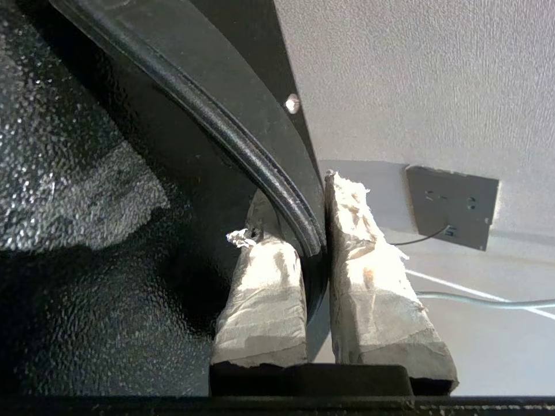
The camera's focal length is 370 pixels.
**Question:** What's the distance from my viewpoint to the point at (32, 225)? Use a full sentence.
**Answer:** Seen from the camera, the point at (32, 225) lies at a depth of 9.6 cm.

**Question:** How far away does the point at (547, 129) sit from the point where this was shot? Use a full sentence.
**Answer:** The camera depth at the point at (547, 129) is 30.0 cm.

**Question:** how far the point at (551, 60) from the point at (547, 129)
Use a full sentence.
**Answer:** Going straight from the point at (551, 60) to the point at (547, 129) covers 7.3 cm.

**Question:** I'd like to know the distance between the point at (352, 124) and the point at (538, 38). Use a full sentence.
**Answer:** The Euclidean distance from the point at (352, 124) to the point at (538, 38) measures 18.0 cm.

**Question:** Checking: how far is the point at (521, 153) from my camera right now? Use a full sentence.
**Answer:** Looking through the camera, the point at (521, 153) is about 33.7 cm away.

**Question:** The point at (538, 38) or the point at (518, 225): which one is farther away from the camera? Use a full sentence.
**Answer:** Out of the point at (538, 38) and the point at (518, 225), the one further from the camera is the point at (518, 225).

